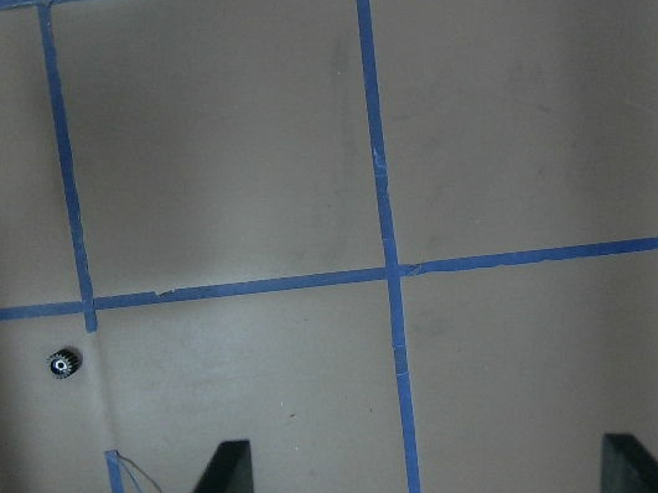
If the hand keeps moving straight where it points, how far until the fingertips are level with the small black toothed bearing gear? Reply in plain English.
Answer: Counting only the direction the gripper points, the small black toothed bearing gear is ahead of the jaw tips by 292 mm.
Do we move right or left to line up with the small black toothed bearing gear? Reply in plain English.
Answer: The lateral correction needed for the small black toothed bearing gear is to the left.
